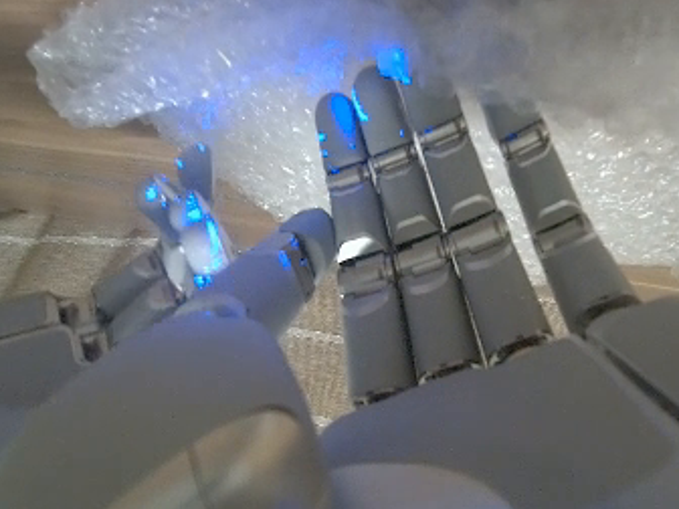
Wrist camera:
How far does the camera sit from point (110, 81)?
18.2 cm.
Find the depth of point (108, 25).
16.4 cm.
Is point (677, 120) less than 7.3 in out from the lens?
Yes.
